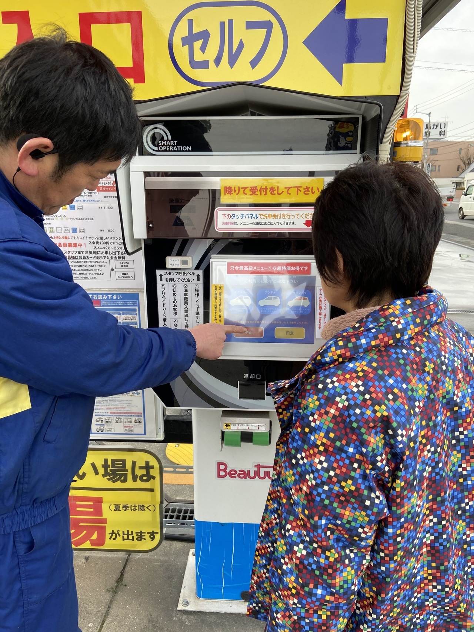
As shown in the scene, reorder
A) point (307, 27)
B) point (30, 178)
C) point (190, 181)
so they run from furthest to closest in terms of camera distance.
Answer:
point (307, 27) > point (190, 181) > point (30, 178)

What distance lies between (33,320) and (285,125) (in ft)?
3.27

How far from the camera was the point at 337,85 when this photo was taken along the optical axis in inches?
71.6

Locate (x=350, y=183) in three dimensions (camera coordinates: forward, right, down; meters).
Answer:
(0.92, 0.24, -0.28)

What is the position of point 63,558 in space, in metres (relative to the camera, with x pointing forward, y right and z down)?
(1.22, -0.48, 0.68)

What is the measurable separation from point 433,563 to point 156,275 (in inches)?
44.6

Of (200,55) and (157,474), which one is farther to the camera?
(157,474)

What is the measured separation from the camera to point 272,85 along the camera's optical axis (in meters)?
1.86

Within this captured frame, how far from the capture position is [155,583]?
7.67 feet

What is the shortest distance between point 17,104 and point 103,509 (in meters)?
1.97

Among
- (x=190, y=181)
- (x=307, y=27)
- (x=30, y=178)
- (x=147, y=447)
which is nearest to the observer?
(x=30, y=178)

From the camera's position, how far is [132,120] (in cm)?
107

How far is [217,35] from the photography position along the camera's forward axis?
180cm

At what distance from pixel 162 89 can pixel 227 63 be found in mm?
300

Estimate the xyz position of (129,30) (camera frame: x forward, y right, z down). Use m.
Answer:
(1.84, -0.45, -1.20)

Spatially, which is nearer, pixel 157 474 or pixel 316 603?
pixel 316 603

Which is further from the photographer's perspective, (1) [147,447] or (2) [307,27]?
(1) [147,447]

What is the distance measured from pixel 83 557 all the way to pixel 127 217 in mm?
2080

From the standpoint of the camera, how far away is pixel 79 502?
89.5 inches

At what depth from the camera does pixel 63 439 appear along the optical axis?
43.6 inches

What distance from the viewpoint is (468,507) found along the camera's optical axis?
96 cm

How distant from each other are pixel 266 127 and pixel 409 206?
73cm

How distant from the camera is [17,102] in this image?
949 mm
